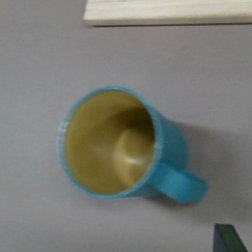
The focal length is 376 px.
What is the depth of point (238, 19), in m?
0.350
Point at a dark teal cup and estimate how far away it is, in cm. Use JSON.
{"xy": [114, 143], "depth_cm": 36.6}
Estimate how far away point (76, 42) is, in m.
0.429
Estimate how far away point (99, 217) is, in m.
0.366
